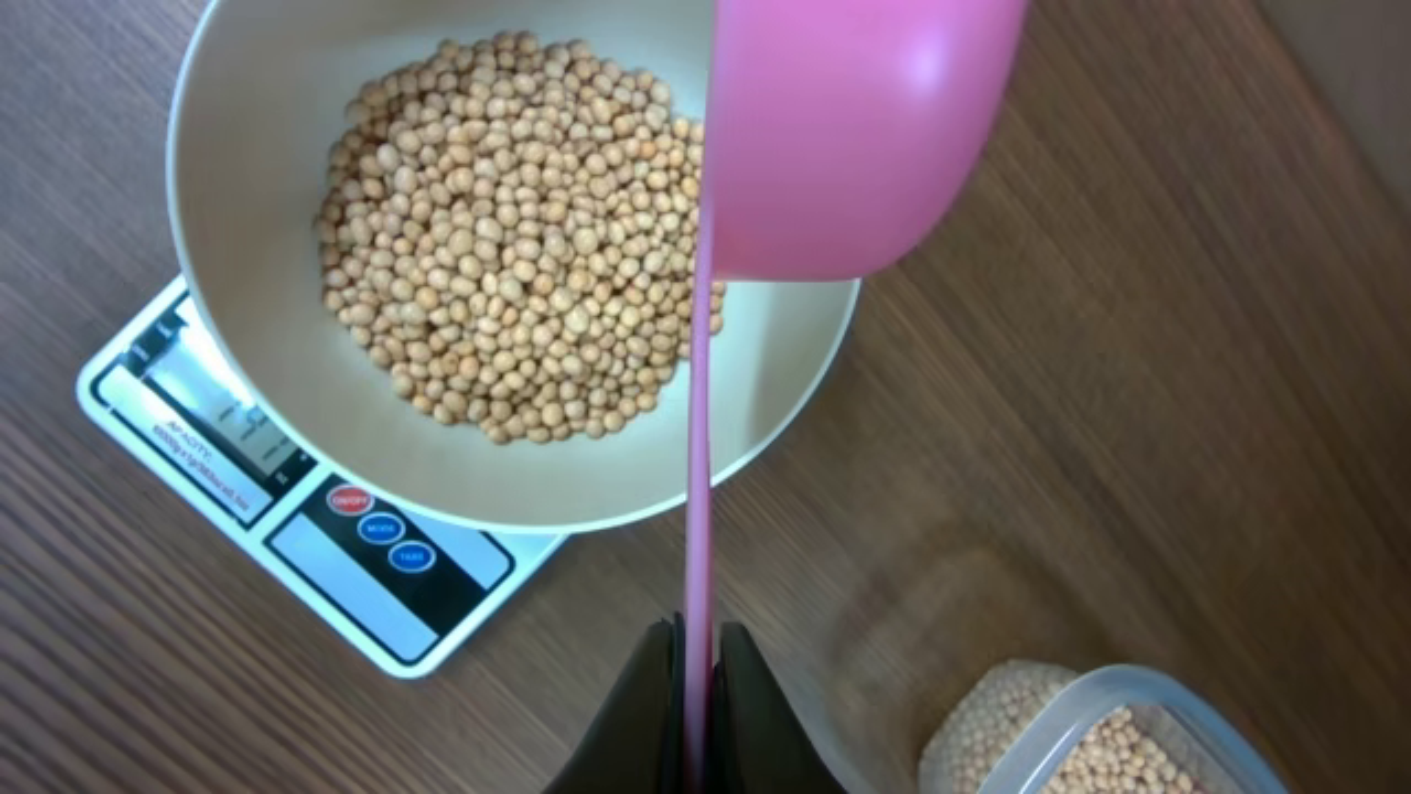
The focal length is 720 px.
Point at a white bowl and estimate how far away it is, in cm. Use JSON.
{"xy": [287, 54], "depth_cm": 17.8}
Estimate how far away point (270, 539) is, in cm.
24.1
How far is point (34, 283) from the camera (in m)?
0.24
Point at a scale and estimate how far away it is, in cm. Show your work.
Pixel: (404, 576)
Edge pixels: (131, 322), (488, 614)
Size in the image = √((488 - 131)² + (614 - 322)²) = 461 px
Real size ≈ 15.1 cm
Distance from the camera = focal length · real size / size in the image = 720 · 15.1 / 461 = 23.6 cm
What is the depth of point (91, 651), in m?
0.24
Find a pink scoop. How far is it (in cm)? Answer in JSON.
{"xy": [854, 80], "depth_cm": 9.8}
